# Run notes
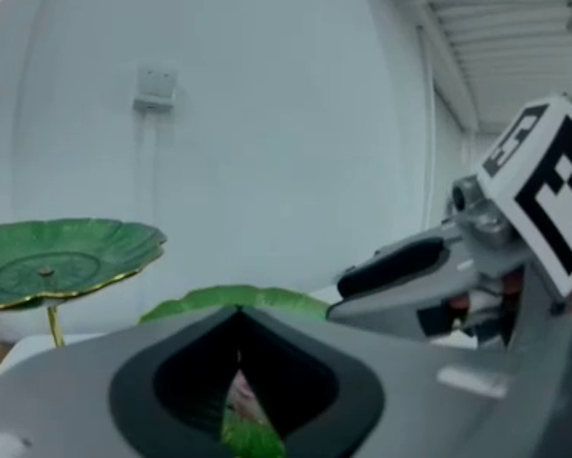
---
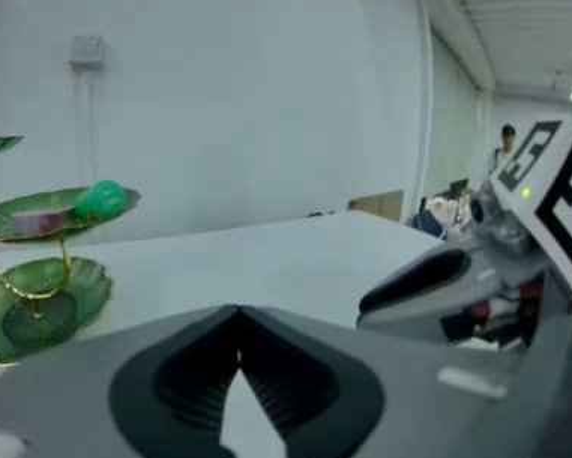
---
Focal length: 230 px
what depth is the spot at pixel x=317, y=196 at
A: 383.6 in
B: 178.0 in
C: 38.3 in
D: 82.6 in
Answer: C
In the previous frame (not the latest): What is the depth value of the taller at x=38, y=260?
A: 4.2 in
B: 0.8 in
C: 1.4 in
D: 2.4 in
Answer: A
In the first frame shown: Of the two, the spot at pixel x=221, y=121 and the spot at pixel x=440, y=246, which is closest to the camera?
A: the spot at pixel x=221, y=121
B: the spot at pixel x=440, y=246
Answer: B
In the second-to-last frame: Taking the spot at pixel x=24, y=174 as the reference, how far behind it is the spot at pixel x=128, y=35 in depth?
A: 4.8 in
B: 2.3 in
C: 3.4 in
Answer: B
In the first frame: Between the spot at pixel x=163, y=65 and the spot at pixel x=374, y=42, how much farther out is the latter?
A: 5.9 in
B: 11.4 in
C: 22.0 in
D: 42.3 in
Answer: C
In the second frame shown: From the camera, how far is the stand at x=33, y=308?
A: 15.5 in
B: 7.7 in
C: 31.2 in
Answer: B
